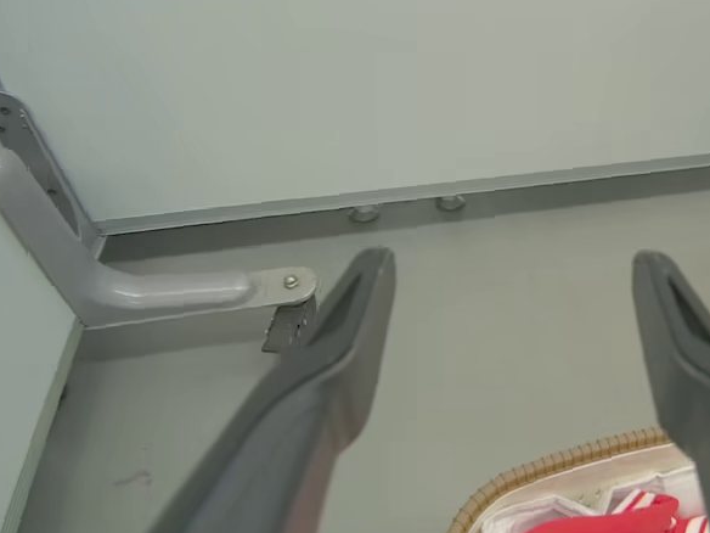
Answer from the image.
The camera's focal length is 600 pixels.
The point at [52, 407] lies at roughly 558 millimeters from the camera.
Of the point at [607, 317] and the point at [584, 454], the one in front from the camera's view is the point at [584, 454].
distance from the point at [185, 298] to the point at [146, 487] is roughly 169 millimeters
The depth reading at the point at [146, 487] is 580 millimeters.
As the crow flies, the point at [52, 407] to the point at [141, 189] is 236 millimeters.
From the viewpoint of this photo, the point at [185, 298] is 608 millimeters away.
